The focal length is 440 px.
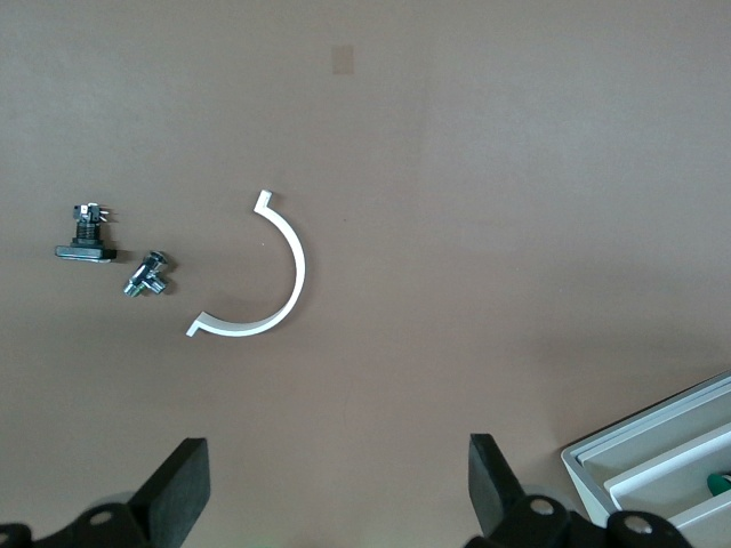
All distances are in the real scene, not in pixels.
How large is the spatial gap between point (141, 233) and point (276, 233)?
0.157m

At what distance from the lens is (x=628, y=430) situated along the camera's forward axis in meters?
0.575

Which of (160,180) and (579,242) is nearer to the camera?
(160,180)

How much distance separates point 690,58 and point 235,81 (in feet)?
1.653

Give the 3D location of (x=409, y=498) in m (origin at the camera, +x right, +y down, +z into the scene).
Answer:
(0.056, 0.306, 0.613)

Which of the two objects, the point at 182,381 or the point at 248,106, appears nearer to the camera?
the point at 248,106

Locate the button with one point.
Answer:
[720, 483]

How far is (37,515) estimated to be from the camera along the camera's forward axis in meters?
0.593

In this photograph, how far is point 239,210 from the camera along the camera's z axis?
509mm

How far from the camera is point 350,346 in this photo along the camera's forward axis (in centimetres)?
55.5

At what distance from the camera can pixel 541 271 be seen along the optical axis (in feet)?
1.782

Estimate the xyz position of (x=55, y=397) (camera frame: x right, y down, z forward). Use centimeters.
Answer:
(-39.7, 15.1, 55.5)

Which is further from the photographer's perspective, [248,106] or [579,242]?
[579,242]

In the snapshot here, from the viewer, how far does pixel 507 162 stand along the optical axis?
1.673ft

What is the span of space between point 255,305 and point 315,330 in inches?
3.13

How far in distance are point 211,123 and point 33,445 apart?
18.69 inches

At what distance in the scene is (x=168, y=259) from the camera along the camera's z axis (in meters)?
0.519

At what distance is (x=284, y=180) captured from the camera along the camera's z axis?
504 millimetres

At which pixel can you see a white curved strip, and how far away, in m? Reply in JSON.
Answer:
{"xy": [299, 268], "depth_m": 0.522}
